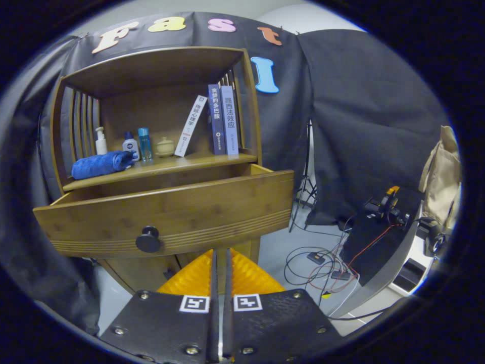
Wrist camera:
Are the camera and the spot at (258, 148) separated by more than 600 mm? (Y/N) N.
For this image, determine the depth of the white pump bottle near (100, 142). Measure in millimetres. 427 mm.
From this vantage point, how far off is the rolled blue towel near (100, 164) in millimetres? 306 mm.
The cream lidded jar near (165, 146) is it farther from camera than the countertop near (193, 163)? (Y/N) Y.
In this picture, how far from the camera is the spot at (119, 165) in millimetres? 333 mm.
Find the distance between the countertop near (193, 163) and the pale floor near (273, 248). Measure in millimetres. 827 mm.
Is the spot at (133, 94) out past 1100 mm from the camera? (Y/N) N.
